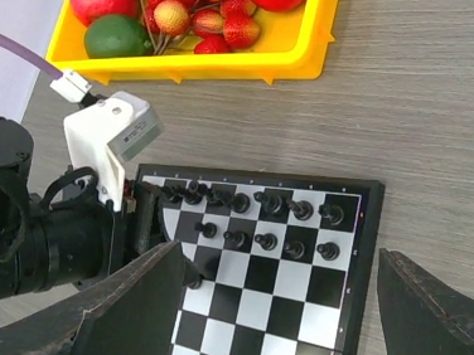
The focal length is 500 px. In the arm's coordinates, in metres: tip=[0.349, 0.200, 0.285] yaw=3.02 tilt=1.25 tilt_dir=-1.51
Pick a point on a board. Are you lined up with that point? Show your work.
Board: at (264, 345)
Where the gripper would land if lowered vertically: (450, 323)
Gap right in the image ≈ -0.153 m
Gap up in the image ≈ -0.014 m
Image right, in the arm's axes = (cos(yaw), sin(yaw)) = (cos(3.02), sin(3.02)) = (-0.993, 0.121)
Image up, in the arm's axes = (-sin(yaw), cos(yaw)) = (-0.121, -0.993)
Move = gap right · image right + gap up · image up = -0.153 · (-0.993, 0.121) + (-0.014) · (-0.121, -0.993) = (0.154, -0.005) m
Goal = tip + move = (0.349, 0.200) + (0.154, -0.005) = (0.503, 0.195) m
Distance to move = √(0.154² + (-0.005)²) = 0.154 m
Lined up (within 0.02 m)? 0.154 ≥ 0.02, so no
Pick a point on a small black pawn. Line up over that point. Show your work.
Small black pawn: at (328, 251)
Where the gripper would land if lowered vertically: (450, 323)
Gap right in the image ≈ -0.086 m
Gap up in the image ≈ 0.058 m
Image right, in the arm's axes = (cos(yaw), sin(yaw)) = (cos(3.02), sin(3.02)) = (-0.993, 0.121)
Image up, in the arm's axes = (-sin(yaw), cos(yaw)) = (-0.121, -0.993)
Move = gap right · image right + gap up · image up = -0.086 · (-0.993, 0.121) + 0.058 · (-0.121, -0.993) = (0.078, -0.068) m
Goal = tip + move = (0.349, 0.200) + (0.078, -0.068) = (0.427, 0.132) m
Distance to move = √(0.078² + (-0.068)²) = 0.103 m
Lined up to begin with (within 0.02 m)? 0.103 ≥ 0.02, so no
